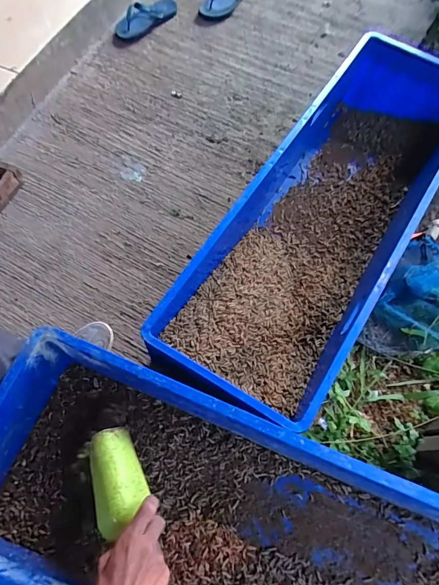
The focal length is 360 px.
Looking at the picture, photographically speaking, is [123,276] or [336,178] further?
[336,178]

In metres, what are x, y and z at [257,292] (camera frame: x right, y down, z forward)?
(0.081, 0.008, 0.846)

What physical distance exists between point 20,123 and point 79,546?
3.788ft

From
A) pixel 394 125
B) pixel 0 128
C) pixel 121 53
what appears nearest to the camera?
pixel 0 128

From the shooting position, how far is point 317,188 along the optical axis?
3.533 ft

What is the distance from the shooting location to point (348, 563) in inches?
22.23

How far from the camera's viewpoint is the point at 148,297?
0.897 m

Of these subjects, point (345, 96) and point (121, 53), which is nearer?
point (345, 96)

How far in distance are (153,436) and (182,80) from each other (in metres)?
1.186

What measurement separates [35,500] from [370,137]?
1.247 metres

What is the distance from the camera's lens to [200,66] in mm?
1332

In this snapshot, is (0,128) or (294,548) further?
(0,128)

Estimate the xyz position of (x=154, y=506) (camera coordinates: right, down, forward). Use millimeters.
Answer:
(-83, 271, 418)

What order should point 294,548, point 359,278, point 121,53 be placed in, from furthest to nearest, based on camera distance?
point 121,53
point 359,278
point 294,548

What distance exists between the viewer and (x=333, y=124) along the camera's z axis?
120.5cm

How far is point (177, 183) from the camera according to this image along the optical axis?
3.534 ft

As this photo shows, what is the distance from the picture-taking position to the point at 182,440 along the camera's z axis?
0.590m

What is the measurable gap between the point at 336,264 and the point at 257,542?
0.643m

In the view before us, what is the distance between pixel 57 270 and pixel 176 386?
58.9 centimetres

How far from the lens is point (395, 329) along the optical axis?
0.888 metres

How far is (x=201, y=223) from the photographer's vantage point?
1017 millimetres

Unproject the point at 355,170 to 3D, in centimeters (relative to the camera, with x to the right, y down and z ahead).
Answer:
(37.5, -33.4, 111.8)

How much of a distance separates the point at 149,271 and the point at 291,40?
3.399 feet
